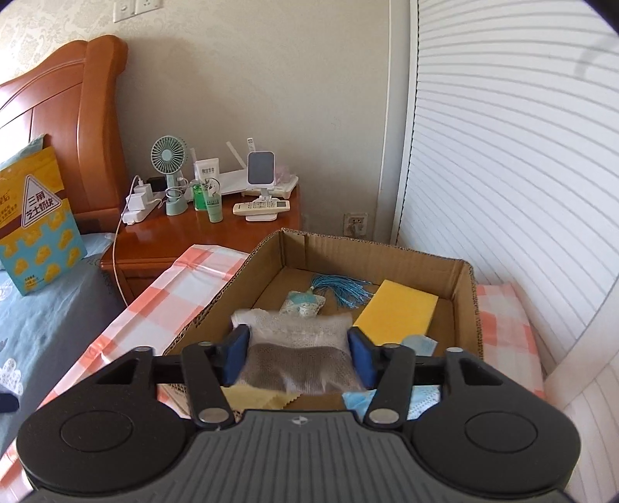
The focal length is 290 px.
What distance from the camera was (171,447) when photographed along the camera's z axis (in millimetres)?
46

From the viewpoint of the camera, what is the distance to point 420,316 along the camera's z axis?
273 mm

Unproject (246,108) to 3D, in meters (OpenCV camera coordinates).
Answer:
(-0.161, -0.453, 0.746)

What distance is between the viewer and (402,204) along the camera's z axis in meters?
0.86

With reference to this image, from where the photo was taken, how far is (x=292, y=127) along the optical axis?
78.8 centimetres

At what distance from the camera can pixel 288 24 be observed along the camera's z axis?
597mm

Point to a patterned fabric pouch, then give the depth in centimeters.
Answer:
[304,304], 30.5 centimeters

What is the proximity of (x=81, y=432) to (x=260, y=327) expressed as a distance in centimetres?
10.1

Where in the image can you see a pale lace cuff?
[300,351]

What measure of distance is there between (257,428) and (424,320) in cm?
25.0

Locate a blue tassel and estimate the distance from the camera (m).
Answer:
[342,288], 0.358 m

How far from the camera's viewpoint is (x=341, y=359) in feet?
0.43

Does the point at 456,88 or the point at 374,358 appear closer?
the point at 374,358

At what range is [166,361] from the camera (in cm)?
9.5

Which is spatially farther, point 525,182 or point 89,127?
point 89,127

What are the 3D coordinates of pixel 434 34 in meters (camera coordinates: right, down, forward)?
(0.320, -0.554, 0.473)

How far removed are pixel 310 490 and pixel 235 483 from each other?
0.043ft

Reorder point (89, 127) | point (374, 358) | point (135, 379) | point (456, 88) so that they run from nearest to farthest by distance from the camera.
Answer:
1. point (135, 379)
2. point (374, 358)
3. point (456, 88)
4. point (89, 127)

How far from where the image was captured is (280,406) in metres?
0.23

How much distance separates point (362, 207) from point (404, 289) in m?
0.69
